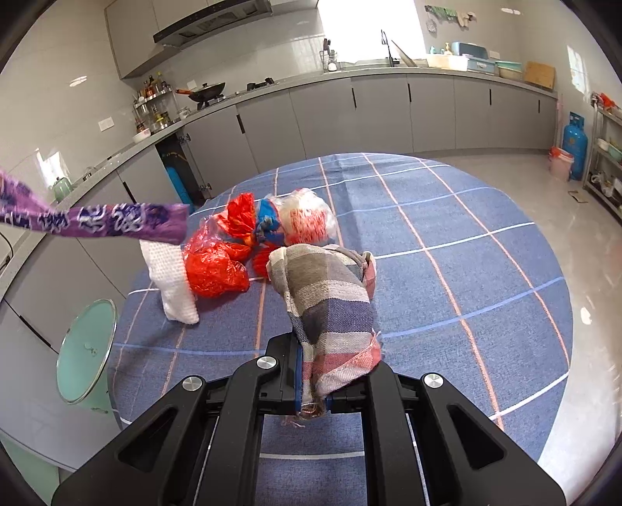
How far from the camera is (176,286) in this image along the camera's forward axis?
22.5 centimetres

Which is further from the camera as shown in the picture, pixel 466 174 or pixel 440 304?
pixel 466 174

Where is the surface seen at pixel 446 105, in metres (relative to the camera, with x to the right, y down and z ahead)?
(1.082, -1.175, 1.371)

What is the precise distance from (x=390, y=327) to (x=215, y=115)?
177.6 cm

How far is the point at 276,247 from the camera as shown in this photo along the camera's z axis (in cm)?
26.0

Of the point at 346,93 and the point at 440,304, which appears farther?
the point at 346,93

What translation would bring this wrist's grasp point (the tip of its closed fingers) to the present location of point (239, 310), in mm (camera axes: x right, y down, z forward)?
(-73, 20, 112)

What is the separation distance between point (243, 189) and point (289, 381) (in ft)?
1.411

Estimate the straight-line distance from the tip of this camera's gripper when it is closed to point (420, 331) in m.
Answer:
0.104

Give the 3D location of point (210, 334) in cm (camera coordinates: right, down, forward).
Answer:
(-9.9, 8.0, 22.2)

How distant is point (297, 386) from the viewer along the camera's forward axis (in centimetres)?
7.3

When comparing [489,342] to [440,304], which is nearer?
[489,342]

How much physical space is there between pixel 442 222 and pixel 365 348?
0.796 feet

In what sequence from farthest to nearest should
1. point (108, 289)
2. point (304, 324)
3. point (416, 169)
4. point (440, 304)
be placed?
point (108, 289)
point (416, 169)
point (440, 304)
point (304, 324)

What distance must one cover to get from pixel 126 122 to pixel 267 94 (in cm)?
127.9

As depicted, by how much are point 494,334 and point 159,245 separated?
327 mm

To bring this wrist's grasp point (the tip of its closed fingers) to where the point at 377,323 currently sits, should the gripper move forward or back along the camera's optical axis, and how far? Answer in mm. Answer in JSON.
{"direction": "forward", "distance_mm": 65}

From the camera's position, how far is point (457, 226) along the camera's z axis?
248mm

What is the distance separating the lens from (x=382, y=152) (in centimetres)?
167.4

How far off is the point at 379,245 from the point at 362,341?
197mm

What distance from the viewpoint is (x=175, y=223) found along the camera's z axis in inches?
6.59

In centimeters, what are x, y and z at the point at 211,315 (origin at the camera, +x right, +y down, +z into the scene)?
(-10.5, 6.4, 24.2)

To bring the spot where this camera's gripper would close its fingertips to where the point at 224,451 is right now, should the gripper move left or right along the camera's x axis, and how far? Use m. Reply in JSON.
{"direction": "left", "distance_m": 0.021}

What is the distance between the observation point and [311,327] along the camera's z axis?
0.299 feet

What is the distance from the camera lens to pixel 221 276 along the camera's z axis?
0.242 meters

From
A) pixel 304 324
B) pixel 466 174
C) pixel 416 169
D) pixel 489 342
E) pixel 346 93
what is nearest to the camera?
pixel 304 324

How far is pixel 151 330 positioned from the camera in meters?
0.231
